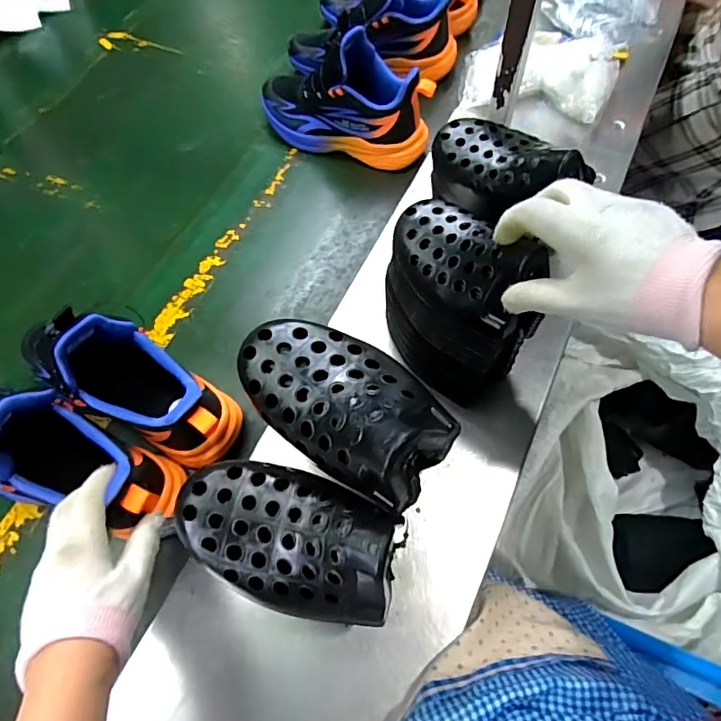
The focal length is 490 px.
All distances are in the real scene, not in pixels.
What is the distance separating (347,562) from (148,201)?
1.884 ft

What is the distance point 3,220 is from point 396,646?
709 millimetres

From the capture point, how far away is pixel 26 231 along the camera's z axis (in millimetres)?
648

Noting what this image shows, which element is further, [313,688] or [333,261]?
[333,261]

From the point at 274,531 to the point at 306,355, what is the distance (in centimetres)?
10.9

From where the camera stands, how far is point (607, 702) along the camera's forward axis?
333 mm

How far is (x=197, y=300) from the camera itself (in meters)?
0.58

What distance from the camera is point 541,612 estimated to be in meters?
0.44

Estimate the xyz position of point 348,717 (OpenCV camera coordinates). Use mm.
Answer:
(-9, 278, 382)

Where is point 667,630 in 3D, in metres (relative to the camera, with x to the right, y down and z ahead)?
(0.411, 0.362, 0.658)

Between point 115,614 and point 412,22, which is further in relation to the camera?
point 412,22

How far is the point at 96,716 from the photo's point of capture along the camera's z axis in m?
0.28

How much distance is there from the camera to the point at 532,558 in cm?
75.8

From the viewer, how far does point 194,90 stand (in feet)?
2.58

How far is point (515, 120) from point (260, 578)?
2.313ft

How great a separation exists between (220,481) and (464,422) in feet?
0.85

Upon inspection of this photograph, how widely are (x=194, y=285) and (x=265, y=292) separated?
8.7 cm

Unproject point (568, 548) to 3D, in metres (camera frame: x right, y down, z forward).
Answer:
(0.294, 0.266, 0.694)

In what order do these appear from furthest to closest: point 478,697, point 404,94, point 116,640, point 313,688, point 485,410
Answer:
point 404,94, point 485,410, point 313,688, point 478,697, point 116,640

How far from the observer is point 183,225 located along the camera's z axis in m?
0.64

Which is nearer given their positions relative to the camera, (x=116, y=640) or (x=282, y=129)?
(x=116, y=640)

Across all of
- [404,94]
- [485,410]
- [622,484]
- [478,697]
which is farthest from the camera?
[622,484]

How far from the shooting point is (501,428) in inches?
18.75
